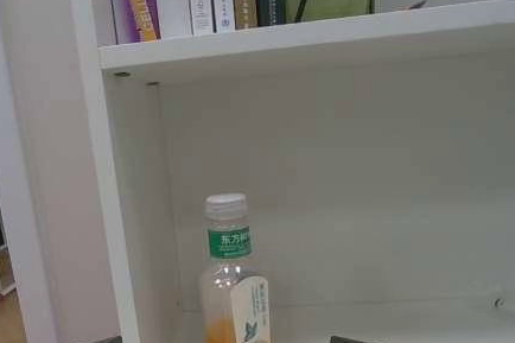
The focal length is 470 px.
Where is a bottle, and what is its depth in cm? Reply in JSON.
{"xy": [231, 291], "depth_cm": 43.9}
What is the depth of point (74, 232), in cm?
70.5
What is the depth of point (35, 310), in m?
0.73
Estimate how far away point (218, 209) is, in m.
0.44
